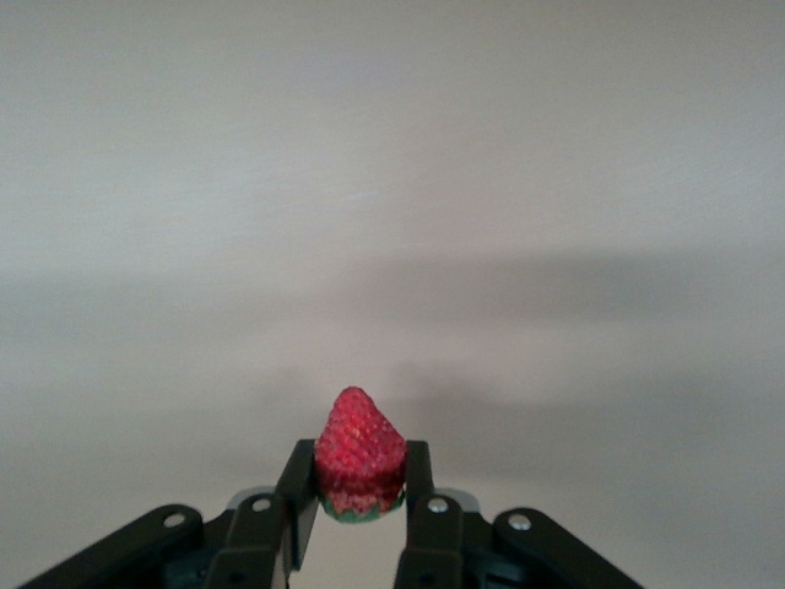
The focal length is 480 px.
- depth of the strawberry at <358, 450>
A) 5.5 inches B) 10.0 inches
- A)
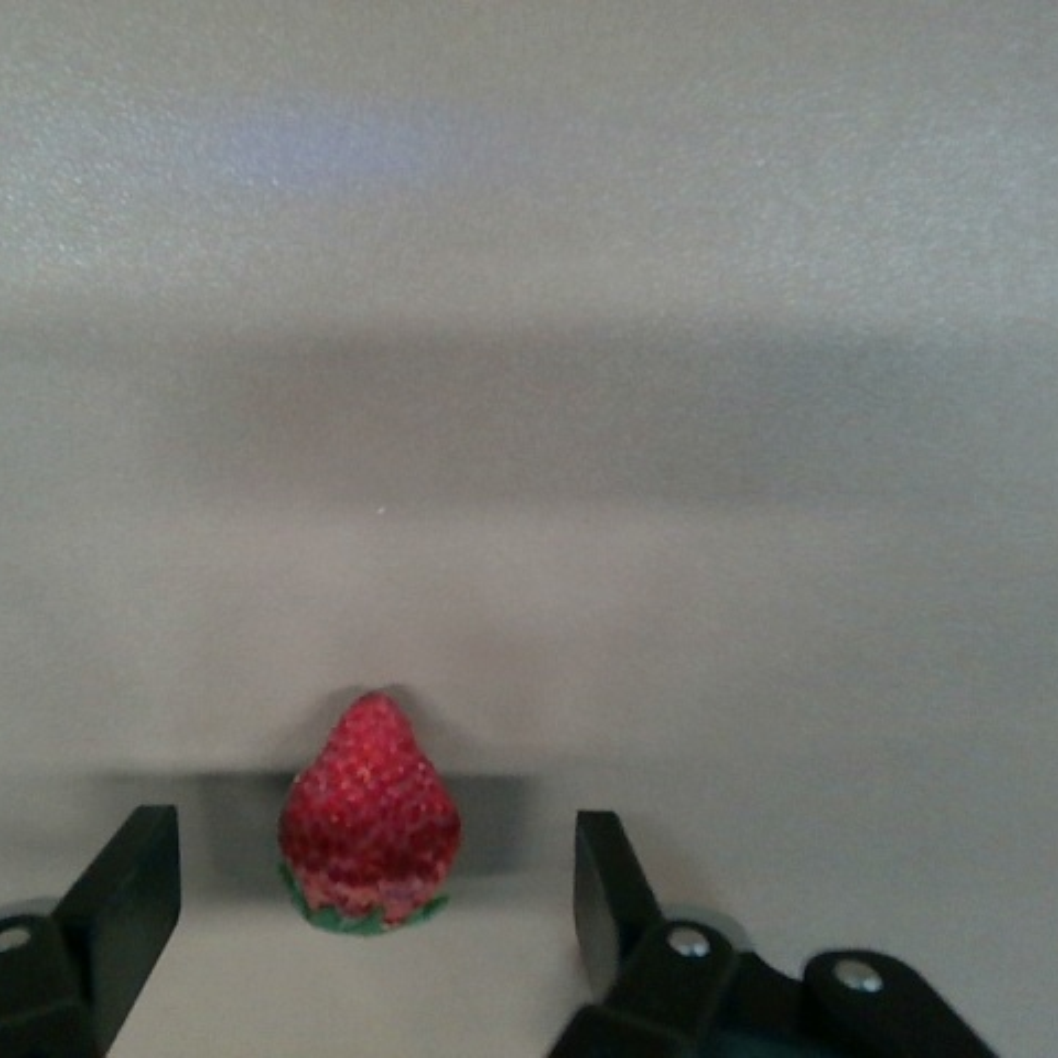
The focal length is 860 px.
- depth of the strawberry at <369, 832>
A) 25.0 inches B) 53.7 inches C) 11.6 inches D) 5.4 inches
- D)
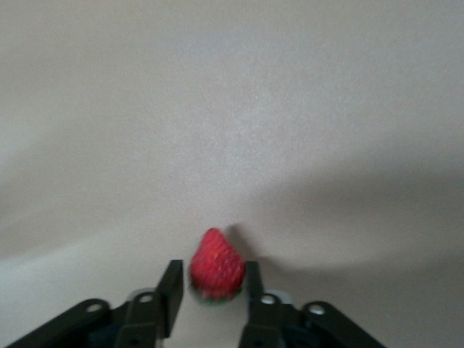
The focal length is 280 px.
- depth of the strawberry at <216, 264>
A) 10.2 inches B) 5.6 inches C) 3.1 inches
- B)
